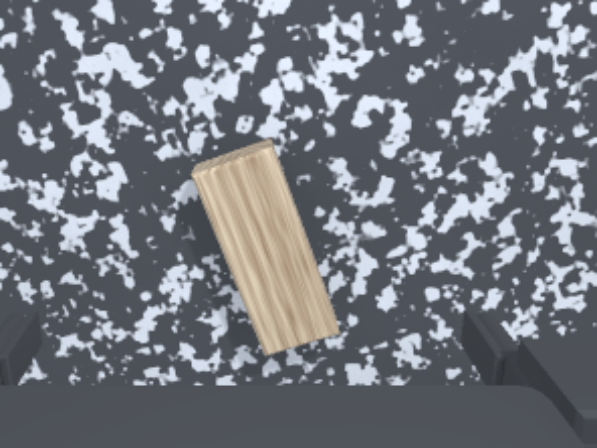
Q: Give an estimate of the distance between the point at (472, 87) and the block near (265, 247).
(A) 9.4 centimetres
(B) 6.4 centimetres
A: A
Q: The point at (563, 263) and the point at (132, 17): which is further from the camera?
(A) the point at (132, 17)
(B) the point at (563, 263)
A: B
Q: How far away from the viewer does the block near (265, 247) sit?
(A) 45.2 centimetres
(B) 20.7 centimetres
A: B
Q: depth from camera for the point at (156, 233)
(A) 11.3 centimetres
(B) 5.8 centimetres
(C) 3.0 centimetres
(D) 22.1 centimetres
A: D
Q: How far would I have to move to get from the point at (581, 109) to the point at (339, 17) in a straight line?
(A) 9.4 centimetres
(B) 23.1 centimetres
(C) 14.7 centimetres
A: A
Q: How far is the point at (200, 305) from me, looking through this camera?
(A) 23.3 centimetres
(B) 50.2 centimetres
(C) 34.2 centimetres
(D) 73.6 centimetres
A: A
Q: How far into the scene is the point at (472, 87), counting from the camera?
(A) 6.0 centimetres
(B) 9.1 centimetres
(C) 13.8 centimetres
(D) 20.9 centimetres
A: D
